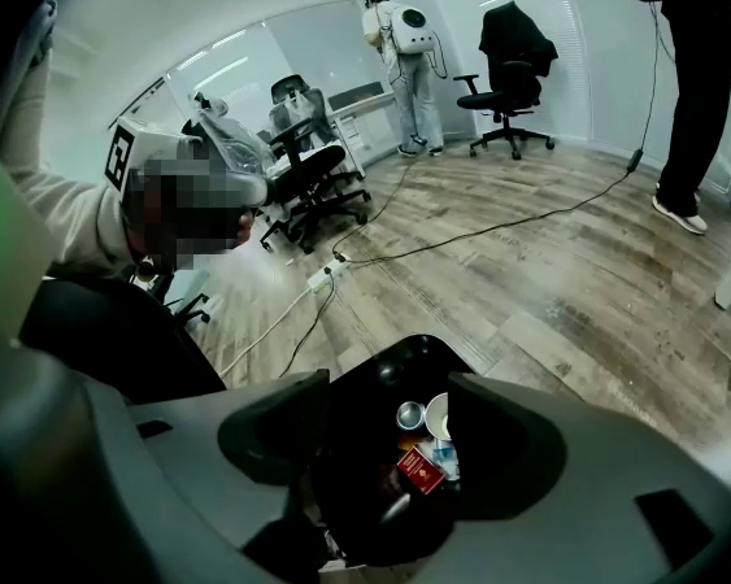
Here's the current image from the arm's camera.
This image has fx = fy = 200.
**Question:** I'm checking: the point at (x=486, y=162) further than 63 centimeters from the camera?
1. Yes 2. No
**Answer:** 1.

